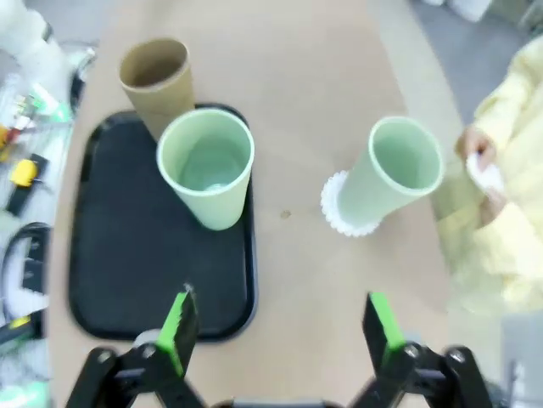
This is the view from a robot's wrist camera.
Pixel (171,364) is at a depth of 3.7 in.
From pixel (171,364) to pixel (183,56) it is 12.9 in.
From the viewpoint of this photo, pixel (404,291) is 15.9 in away.
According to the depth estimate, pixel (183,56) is 12.3 in from the camera.
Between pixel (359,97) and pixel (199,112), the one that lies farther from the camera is pixel (359,97).
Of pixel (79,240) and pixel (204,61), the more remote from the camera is pixel (204,61).
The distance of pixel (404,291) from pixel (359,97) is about 12.8 in.
